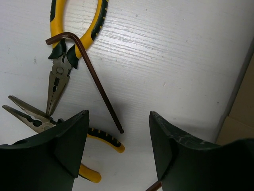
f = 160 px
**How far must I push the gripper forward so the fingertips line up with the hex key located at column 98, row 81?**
About 5.5 centimetres along the axis.

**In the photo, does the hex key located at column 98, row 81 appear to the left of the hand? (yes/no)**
Yes.

